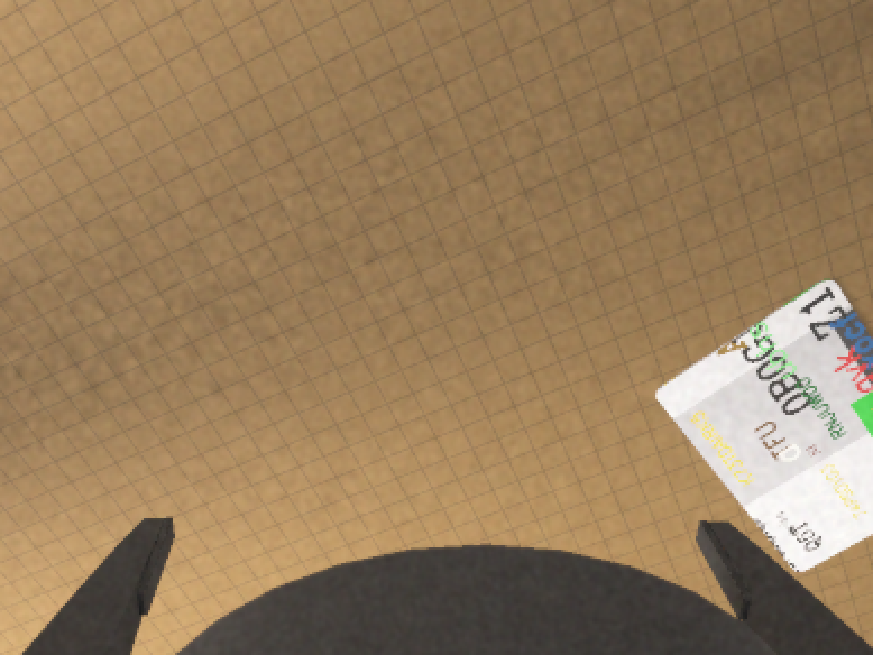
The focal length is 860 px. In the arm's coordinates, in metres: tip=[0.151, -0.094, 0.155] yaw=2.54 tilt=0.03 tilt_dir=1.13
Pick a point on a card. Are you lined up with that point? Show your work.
Card: at (809, 427)
Spot straight below the gripper: (413, 319)
Error right in the image ≈ 0.114 m
Error up in the image ≈ -0.033 m
Image right, in the arm's axes = (cos(yaw), sin(yaw)) = (cos(2.54), sin(2.54)) = (-0.824, 0.566)
Image up, in the arm's axes = (-sin(yaw), cos(yaw)) = (-0.566, -0.824)
Move = error right · image right + error up · image up = 0.114 · (-0.824, 0.566) + (-0.033) · (-0.566, -0.824) = (-0.075, 0.092) m
Target = tip + move = (0.151, -0.094) + (-0.075, 0.092) = (0.076, -0.002) m
Length of the move = √((-0.075)² + 0.092²) = 0.119 m
Lined up (within 0.02 m)? 0.119 ≥ 0.02, so no
